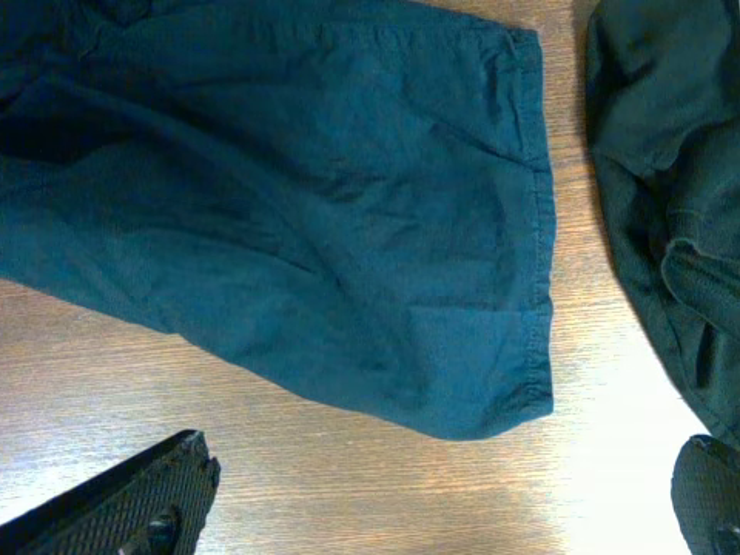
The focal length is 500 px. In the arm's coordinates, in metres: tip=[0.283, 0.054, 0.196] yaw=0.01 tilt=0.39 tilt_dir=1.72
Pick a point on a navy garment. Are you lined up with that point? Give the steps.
Navy garment: at (253, 167)
Where the gripper would land: (463, 321)
Gap right in the image ≈ -0.122 m
Gap up in the image ≈ 0.089 m
Image right, in the arm's axes = (cos(yaw), sin(yaw)) = (cos(0.01), sin(0.01)) = (1.000, 0.010)
Image up, in the arm's axes = (-sin(yaw), cos(yaw)) = (-0.010, 1.000)
Move = gap right × image right + gap up × image up = -0.122 × (1.000, 0.010) + 0.089 × (-0.010, 1.000) = (-0.123, 0.088) m
New position = tip + move = (0.283, 0.054) + (-0.123, 0.088) = (0.160, 0.142) m
Distance to move = √((-0.123)² + 0.088²) = 0.151 m
Lined up (within 0.02 m)? 0.151 ≥ 0.02, so no
